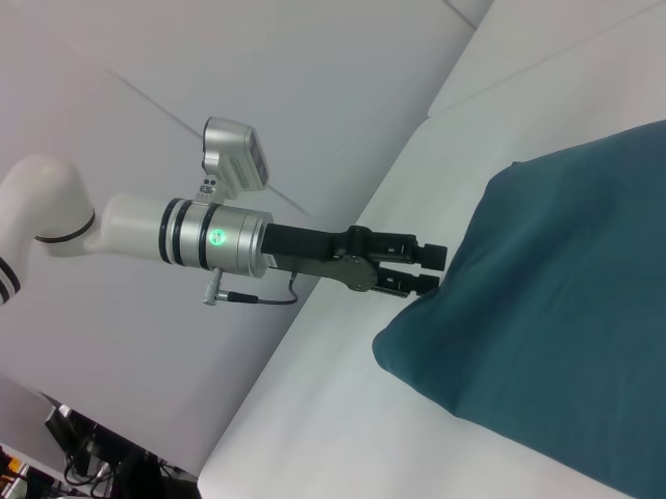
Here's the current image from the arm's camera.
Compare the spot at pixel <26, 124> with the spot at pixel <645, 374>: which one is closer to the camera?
the spot at pixel <645, 374>
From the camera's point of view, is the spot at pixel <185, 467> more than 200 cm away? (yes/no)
no
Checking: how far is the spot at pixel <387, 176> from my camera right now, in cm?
90.9 cm
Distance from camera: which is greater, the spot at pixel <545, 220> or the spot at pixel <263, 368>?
the spot at pixel <263, 368>
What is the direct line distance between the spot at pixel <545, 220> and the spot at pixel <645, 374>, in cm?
18.0 cm
